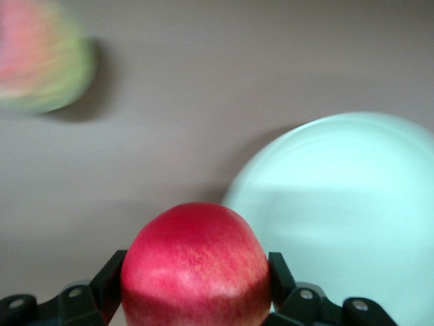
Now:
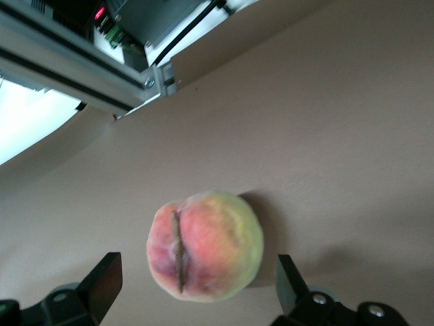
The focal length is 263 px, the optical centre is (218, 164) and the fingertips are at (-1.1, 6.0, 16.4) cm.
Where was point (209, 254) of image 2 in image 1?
[20, 47]
